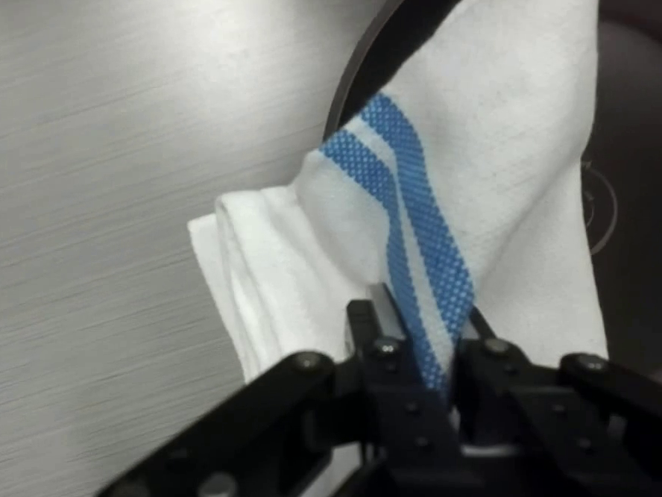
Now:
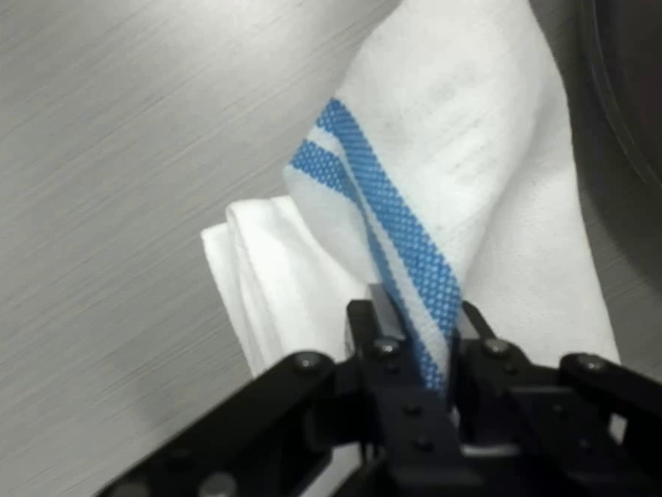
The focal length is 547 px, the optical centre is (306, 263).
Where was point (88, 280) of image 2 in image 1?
out of view
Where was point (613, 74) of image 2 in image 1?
hidden
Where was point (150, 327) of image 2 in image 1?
out of view
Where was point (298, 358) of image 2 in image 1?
on the gripper
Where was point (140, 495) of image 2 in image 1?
on the gripper
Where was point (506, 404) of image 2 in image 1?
on the gripper
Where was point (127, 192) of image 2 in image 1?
out of view
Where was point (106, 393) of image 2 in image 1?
out of view
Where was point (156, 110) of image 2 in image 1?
out of view
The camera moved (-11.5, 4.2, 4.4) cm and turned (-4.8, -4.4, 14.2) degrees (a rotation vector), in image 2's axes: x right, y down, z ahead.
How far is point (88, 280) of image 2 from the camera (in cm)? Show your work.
In image 1: out of view, so can't triangulate
Depth by eye ~ 33.1 cm
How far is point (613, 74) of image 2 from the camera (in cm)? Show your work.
In image 1: hidden, so can't triangulate
Depth by eye ~ 27.6 cm
